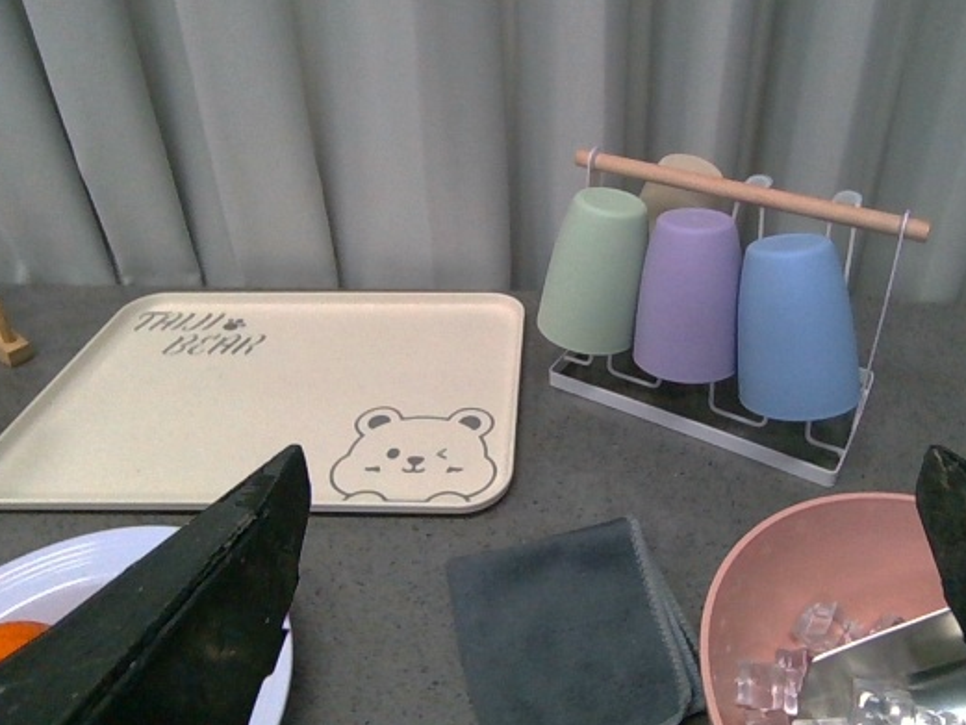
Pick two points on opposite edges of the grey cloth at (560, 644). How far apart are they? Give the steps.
Actual size ≈ 12.2 cm
Endpoints: (463, 668), (683, 615)
Size in the image = sqrt((683 - 463)^2 + (668 - 615)^2) = 226 px
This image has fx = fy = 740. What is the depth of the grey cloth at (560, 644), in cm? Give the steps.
Depth = focal length * actual size / size in the image = 740 * 12.2 / 226 = 39.9 cm
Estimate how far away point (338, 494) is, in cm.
50.3
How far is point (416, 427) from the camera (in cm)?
56.1
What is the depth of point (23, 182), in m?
0.694
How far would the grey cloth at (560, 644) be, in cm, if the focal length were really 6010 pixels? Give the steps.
Depth = focal length * actual size / size in the image = 6010 * 12.2 / 226 = 324.4 cm
